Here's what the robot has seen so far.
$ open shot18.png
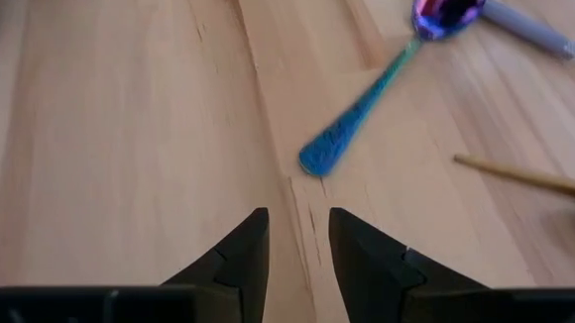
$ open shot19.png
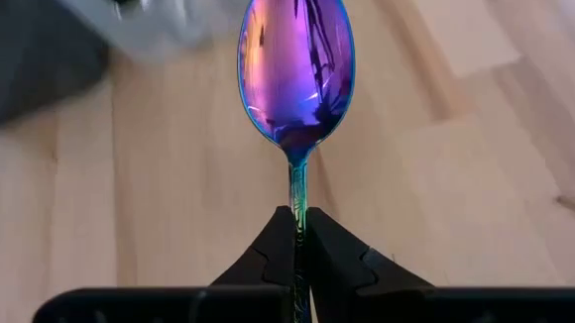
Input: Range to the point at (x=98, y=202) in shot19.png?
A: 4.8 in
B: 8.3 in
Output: B
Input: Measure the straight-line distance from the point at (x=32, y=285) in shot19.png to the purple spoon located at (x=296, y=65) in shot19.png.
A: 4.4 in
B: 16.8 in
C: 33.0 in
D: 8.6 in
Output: D
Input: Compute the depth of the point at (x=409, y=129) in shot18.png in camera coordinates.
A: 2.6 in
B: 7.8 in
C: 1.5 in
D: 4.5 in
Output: B
